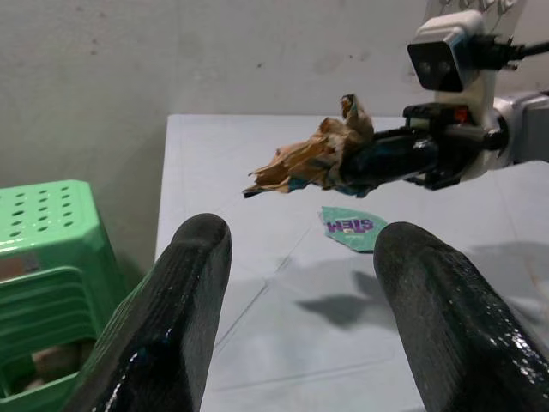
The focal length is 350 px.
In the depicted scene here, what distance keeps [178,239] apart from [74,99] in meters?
0.889

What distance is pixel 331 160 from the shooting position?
0.238 meters

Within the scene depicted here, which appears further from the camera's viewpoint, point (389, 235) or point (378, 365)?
point (378, 365)

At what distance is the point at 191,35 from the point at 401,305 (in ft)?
2.850

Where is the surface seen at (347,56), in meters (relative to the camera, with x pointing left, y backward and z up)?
(-0.184, -0.886, 0.388)

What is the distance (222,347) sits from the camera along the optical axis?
23.7cm

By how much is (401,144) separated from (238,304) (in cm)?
17.3

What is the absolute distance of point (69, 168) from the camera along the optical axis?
84.5 centimetres

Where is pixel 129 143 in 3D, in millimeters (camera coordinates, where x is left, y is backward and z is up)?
(366, -857, 157)

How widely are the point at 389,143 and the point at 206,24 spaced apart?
727mm

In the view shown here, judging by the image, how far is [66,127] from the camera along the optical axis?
32.20 inches

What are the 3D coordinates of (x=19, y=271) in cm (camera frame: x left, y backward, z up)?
(42.2, -56.6, -10.6)

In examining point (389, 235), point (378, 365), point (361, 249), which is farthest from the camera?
point (361, 249)

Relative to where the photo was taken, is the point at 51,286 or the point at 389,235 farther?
the point at 51,286

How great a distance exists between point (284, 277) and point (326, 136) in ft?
0.451

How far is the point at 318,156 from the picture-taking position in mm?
237

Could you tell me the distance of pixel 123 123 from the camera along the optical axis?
0.841 m

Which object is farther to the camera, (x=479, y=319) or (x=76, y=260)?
(x=76, y=260)

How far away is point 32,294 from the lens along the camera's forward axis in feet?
1.927

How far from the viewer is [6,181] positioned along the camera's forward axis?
82.0cm

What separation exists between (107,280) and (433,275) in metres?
0.689

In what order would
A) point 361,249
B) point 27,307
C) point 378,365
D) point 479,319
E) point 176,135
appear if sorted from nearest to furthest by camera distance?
point 479,319
point 378,365
point 361,249
point 27,307
point 176,135

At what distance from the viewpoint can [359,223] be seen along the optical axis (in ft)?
1.324
